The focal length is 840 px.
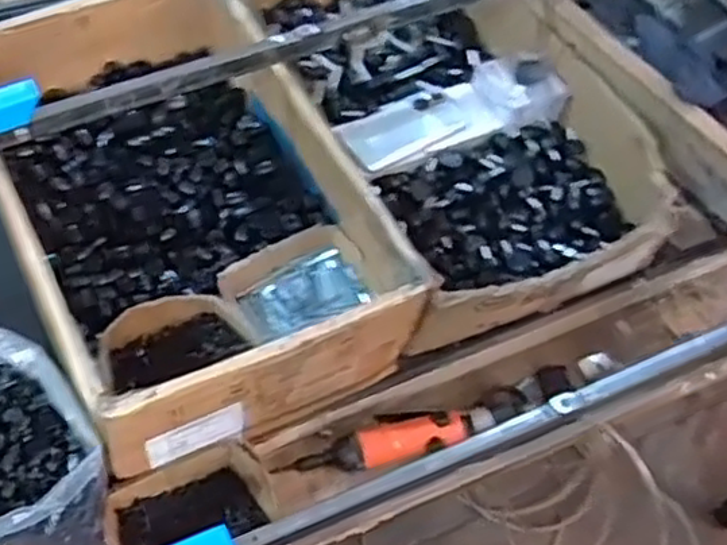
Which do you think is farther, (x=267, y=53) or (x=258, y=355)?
(x=267, y=53)

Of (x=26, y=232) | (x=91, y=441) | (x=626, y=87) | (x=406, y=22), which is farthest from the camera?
(x=406, y=22)

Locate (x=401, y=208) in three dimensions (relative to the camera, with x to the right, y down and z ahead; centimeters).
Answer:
(4.2, -7.6, 102.4)

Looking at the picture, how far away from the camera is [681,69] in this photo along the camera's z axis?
1048mm

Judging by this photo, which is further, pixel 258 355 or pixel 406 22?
pixel 406 22

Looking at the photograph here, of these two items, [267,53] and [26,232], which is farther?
[267,53]

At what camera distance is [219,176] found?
1028 mm

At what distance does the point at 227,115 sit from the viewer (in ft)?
3.513

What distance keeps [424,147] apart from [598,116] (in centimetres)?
21.1

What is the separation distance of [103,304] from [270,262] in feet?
0.625

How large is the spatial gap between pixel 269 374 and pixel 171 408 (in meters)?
0.098

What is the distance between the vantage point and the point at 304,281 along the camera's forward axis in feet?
3.178

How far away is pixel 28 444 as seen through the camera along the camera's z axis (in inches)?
28.68

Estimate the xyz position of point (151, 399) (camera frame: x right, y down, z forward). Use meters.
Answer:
(-0.185, 0.112, 0.721)

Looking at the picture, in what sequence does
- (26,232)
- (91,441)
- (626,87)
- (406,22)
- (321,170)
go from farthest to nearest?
1. (406,22)
2. (626,87)
3. (321,170)
4. (26,232)
5. (91,441)

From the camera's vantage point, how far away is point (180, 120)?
106.2cm

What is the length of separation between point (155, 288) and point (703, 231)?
68.0 cm

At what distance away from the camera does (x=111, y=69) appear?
107.2 cm

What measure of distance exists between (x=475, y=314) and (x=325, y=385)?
0.587ft

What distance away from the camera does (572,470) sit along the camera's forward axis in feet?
5.255

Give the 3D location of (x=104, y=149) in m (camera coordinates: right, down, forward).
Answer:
(-0.319, -0.153, 1.012)

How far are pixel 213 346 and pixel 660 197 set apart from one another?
543 millimetres

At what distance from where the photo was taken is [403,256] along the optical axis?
842 mm
